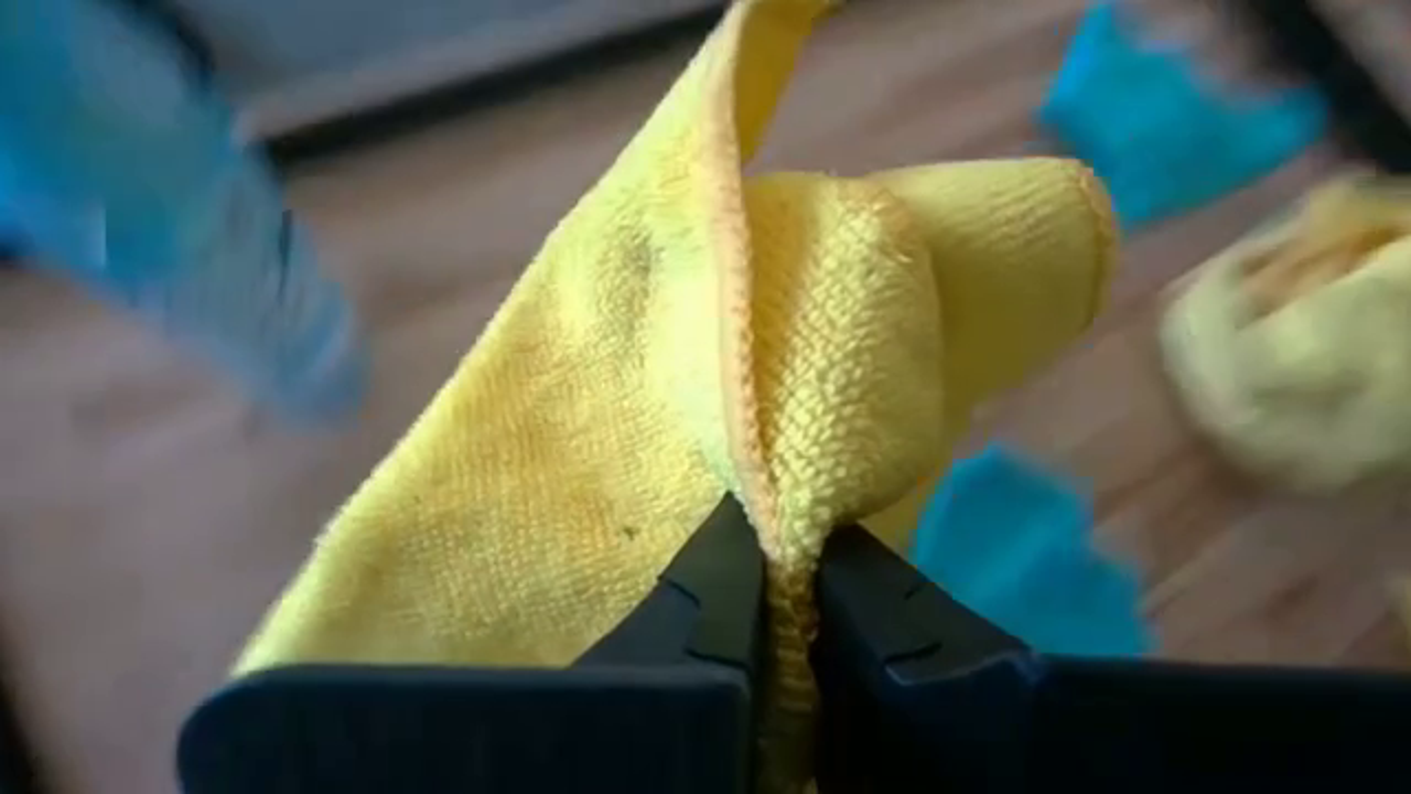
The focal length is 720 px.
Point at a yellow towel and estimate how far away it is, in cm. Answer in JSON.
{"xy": [1286, 329], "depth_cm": 36.5}
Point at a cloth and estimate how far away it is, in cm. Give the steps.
Pixel: (1002, 550)
Opposite edges: (936, 491), (1146, 625)
Size in pixels = sqrt((1146 - 936)^2 + (625 - 491)^2) = 249 px
Real size ≈ 13.1 cm
Distance from the camera = focal length * real size / size in pixels = 720 * 13.1 / 249 = 37.9 cm
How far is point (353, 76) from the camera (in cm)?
38.3
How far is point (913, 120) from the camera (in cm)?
45.7
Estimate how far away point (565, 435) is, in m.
0.125
